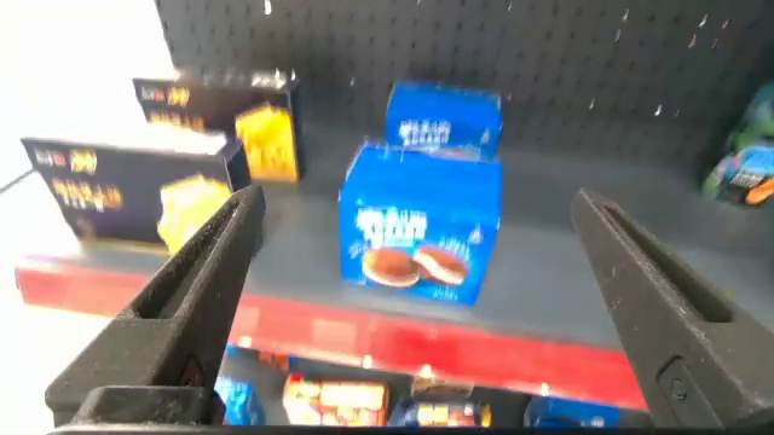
<question>How much is the width of the blue box @ [420, 199], in centimetres? Just the number.</question>
<answer>10.8</answer>
<question>From the camera, how far is the blue box @ [420, 199], in centimetres? Just the number.</question>
<answer>27.2</answer>
